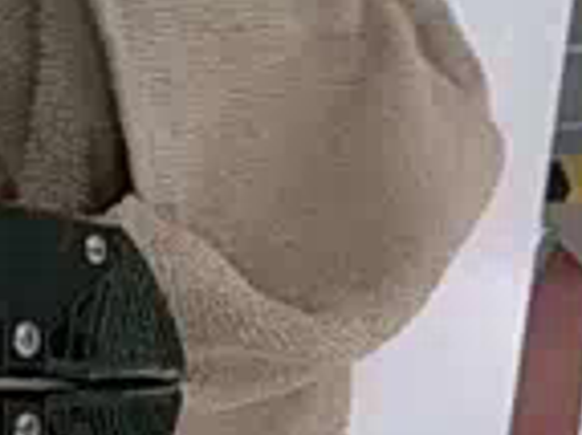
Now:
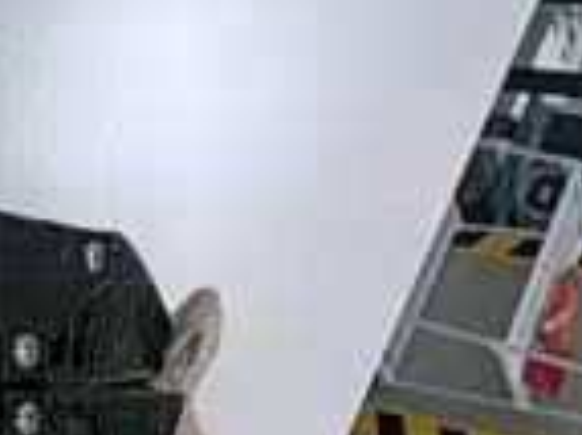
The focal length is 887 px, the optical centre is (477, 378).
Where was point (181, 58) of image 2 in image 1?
out of view
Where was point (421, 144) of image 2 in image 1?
out of view
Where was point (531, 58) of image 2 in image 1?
out of view
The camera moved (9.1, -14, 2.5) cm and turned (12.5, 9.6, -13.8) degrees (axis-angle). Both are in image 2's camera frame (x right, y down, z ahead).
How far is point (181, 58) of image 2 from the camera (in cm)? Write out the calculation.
Same point in image 1: out of view, so can't triangulate
Depth by eye ≈ 38.7 cm
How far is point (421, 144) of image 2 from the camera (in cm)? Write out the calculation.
Same point in image 1: out of view, so can't triangulate
Depth by eye ≈ 61.1 cm
